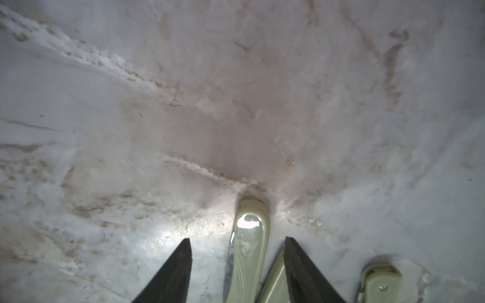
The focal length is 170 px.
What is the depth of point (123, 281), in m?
0.128
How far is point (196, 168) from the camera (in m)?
0.104
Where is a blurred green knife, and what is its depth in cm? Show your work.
Position in the image: (248, 236)
Edge pixels: (229, 249), (265, 255)
Size in pixels = sqrt((265 - 229)**2 + (255 - 249)**2) = 36 px
Real size ~ 2.3 cm
Depth = focal length * real size / size in pixels = 170 * 2.3 / 36 = 10.9 cm
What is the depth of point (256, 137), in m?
0.099
